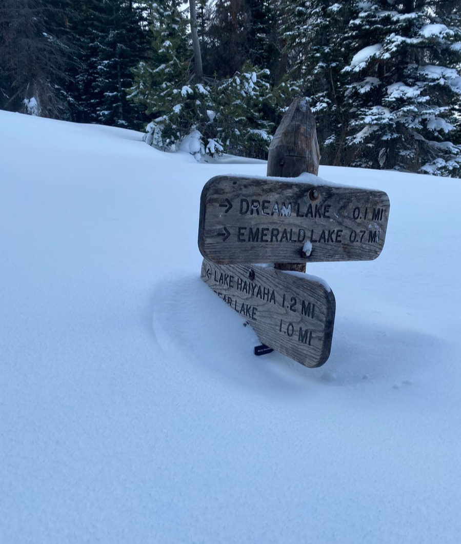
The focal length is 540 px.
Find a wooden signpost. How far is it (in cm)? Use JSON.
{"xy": [287, 240], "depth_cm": 157.7}
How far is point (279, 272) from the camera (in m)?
1.681
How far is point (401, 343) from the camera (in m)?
1.836
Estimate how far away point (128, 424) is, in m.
1.303
